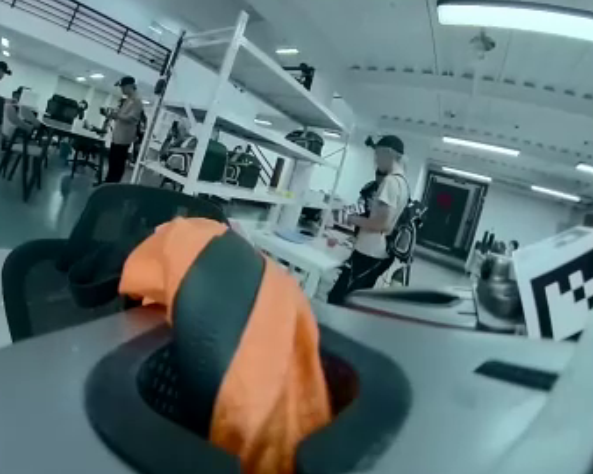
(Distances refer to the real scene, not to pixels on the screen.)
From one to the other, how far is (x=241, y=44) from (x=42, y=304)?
1.371 metres

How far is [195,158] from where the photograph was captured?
1195mm

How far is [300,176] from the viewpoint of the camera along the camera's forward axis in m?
2.996

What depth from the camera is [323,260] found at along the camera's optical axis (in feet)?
5.703

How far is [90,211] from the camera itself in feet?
1.127

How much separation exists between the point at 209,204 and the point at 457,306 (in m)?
0.464

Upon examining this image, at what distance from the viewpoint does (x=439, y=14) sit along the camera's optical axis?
4.221 feet

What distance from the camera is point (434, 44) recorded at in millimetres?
2093

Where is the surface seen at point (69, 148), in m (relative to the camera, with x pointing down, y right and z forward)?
(-1.191, -3.517, 3.000)

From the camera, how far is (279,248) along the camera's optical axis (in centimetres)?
174.8

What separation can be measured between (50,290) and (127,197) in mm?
219

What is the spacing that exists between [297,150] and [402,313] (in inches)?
73.73

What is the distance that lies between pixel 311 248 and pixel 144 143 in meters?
1.334

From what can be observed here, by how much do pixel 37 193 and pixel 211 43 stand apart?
7.381 feet

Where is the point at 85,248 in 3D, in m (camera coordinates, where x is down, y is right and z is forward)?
(0.039, -0.329, 0.347)

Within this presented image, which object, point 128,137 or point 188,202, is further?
point 128,137

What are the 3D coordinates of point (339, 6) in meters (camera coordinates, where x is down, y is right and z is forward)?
(-2.009, 0.509, 1.833)

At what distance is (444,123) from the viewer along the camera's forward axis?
416.1 cm

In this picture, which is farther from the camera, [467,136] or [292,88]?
[467,136]

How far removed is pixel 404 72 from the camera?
2.815 m

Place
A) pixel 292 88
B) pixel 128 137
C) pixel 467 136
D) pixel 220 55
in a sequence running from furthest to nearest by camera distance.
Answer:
pixel 467 136, pixel 128 137, pixel 292 88, pixel 220 55

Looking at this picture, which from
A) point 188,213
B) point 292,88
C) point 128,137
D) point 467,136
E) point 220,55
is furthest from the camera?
point 467,136

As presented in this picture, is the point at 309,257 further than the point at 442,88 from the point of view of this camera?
No
